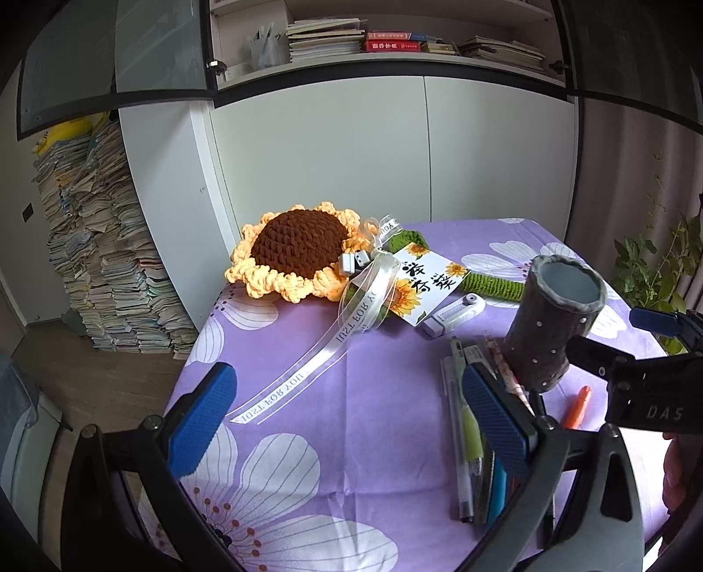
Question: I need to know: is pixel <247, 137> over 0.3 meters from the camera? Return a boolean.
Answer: true

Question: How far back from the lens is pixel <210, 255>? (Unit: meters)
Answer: I'd say 0.643 meters.

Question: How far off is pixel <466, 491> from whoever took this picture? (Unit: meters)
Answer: 0.132 meters.

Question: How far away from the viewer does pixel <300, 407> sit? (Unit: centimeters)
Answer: Somewhere near 20.8 centimeters.

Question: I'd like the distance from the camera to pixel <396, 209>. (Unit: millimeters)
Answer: It's about 674 millimeters away.

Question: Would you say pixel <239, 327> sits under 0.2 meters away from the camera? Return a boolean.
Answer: false

